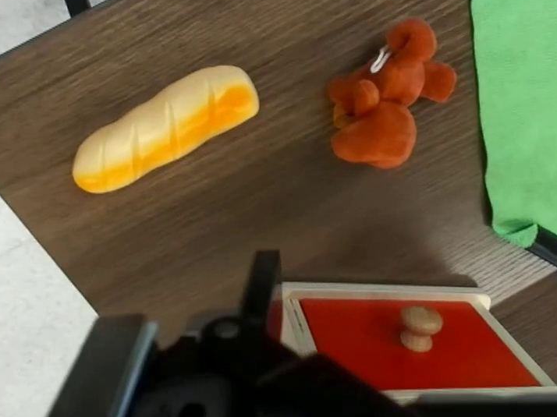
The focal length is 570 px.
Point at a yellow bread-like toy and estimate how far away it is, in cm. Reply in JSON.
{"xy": [167, 128], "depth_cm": 28.1}
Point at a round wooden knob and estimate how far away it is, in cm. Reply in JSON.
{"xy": [420, 327], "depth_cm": 31.0}
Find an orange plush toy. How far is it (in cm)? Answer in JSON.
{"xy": [381, 110], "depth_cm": 29.6}
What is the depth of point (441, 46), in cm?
32.5
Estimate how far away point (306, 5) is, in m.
0.30
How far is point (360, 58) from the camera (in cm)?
31.8
